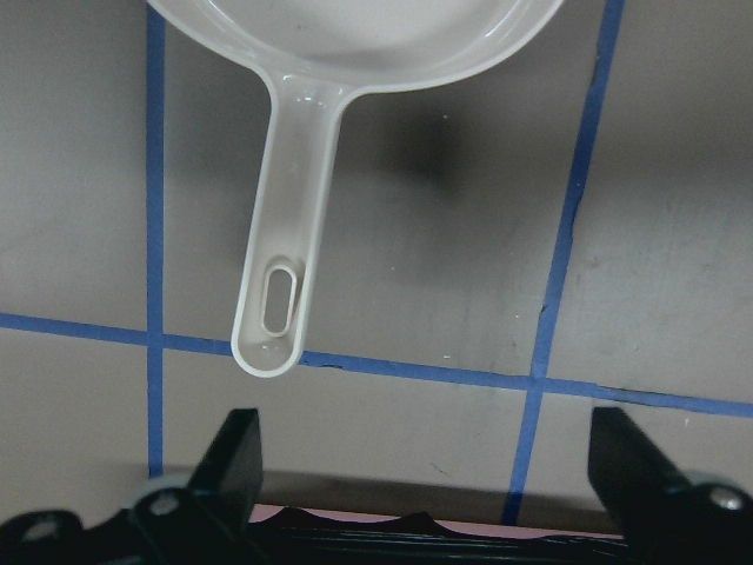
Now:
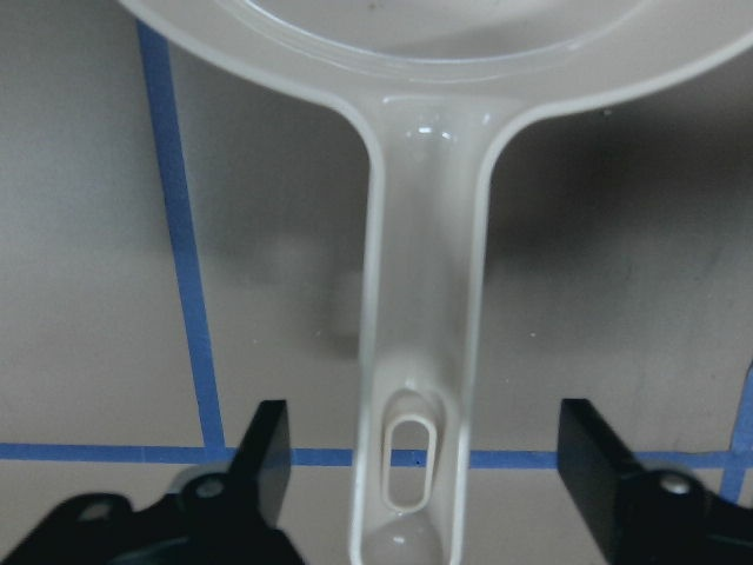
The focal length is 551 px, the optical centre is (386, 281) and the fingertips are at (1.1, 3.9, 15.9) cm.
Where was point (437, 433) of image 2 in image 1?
[297, 281]
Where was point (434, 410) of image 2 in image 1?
[298, 268]
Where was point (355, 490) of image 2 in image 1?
[237, 310]
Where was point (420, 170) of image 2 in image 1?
[301, 121]
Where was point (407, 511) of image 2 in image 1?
[274, 335]
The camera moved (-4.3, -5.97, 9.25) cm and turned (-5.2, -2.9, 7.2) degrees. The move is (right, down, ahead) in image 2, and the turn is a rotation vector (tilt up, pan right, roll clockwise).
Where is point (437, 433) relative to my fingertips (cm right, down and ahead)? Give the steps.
Same point in image 1: (297, 281)
Lens distortion: small
Corrected for the turn = (297, 281) rotated by (5.2, 2.9, -7.2) degrees = (323, 241)
Shift in y = 241 - 433 = -192 px
Pixels from centre = 241 - 281 = -40 px
Depth = (focal length × move down - pixels from centre × move ahead) / shift = (551 × (-5.97) - (-40) × 9.25) / (-192) = (-3289.47 - (-370)) / (-192) = -2919.47 / (-192) = 15.2 cm
Right of the camera = (x - centre x) × depth / focal length = (437 - 386) × 15.2 / 551 = 1.4 cm
Down from the camera = (y - centre y) × depth / focal length = (433 - 281) × 15.2 / 551 = 4.2 cm
From the fingertips = (right, down, depth) - fingertips = (1.4, 4.2, 15.2) - (1.1, 3.9, 15.9) = (0.3, 0.3, -0.7) cm
Between the fingers? yes
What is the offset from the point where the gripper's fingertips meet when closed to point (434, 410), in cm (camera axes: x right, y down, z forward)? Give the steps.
Same point in image 1: (298, 268)
Lens distortion: small
Corrected for the turn = (298, 268) rotated by (5.2, 2.9, -7.2) degrees = (322, 228)
Shift in y = 228 - 410 = -182 px
Pixels from centre = 228 - 281 = -53 px
Depth = (focal length × move down - pixels from centre × move ahead) / shift = (551 × (-5.97) - (-53) × 9.25) / (-182) = (-3289.47 - (-490.25)) / (-182) = -2799.22 / (-182) = 15.4 cm
Right of the camera = (x - centre x) × depth / focal length = (434 - 386) × 15.4 / 551 = 1.3 cm
Down from the camera = (y - centre y) × depth / focal length = (410 - 281) × 15.4 / 551 = 3.6 cm
From the fingertips = (right, down, depth) - fingertips = (1.3, 3.6, 15.4) - (1.1, 3.9, 15.9) = (0.2, -0.3, -0.5) cm
Between the fingers? yes
